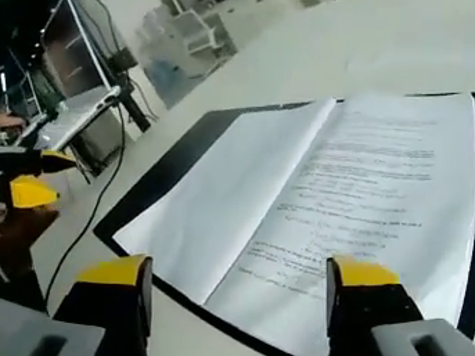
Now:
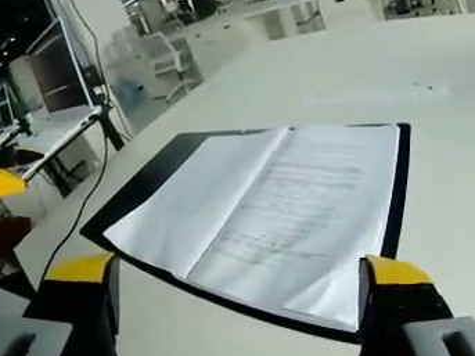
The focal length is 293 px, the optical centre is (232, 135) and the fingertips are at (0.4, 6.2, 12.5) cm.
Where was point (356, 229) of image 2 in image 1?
[437, 238]
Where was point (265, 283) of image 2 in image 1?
[309, 322]
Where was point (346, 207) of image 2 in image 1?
[421, 206]
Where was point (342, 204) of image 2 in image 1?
[415, 202]
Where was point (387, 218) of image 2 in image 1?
out of view
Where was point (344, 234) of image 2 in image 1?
[421, 246]
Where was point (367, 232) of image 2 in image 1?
[452, 240]
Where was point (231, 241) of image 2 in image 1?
[264, 258]
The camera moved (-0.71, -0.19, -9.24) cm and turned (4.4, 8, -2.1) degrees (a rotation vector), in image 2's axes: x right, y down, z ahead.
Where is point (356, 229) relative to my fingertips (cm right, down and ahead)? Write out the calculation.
In image 1: (437, 238)
Lens distortion: too large to triangulate
Depth ≈ 26.1 cm
Right of the camera ≈ 12.2 cm
Down from the camera ≈ 9.3 cm
Offset = (right, down, depth) - fingertips = (12.2, 9.3, 26.1) - (0.4, 6.2, 12.5) = (11.8, 3.1, 13.6) cm
Between the fingers? no
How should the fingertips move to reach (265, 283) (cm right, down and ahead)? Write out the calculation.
In image 1: (309, 322)
Lens distortion: too large to triangulate
Depth ≈ 24.9 cm
Right of the camera ≈ 3.1 cm
Down from the camera ≈ 13.9 cm
Offset = (right, down, depth) - fingertips = (3.1, 13.9, 24.9) - (0.4, 6.2, 12.5) = (2.7, 7.7, 12.4) cm
Between the fingers? no
